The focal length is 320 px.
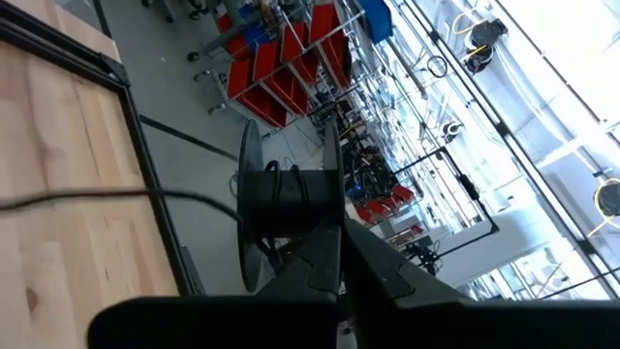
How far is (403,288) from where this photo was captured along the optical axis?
0.200 ft

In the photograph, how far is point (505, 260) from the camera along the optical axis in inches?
138.01

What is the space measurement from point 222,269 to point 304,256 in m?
2.14

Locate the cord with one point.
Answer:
(97, 194)

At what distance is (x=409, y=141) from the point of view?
177.15 inches

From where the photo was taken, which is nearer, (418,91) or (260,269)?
(260,269)

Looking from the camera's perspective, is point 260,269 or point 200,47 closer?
point 260,269

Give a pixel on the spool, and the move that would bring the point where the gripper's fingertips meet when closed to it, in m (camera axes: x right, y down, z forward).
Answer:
(291, 208), offset (-0.018, -0.006, 0.012)

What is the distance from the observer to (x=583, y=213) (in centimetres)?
322.9

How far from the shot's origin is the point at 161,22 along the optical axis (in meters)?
3.10

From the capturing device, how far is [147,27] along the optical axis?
276.8 centimetres

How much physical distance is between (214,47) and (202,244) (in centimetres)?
227.1

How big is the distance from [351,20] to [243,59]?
1154 millimetres

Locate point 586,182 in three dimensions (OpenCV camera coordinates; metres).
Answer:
(2.842, 0.066, 3.203)

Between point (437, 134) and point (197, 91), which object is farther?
point (437, 134)

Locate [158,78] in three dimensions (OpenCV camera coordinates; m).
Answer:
(-1.231, -0.790, 2.505)

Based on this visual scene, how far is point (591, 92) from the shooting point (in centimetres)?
301.7

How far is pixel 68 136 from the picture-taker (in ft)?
1.66

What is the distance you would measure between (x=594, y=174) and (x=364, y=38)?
2.73m
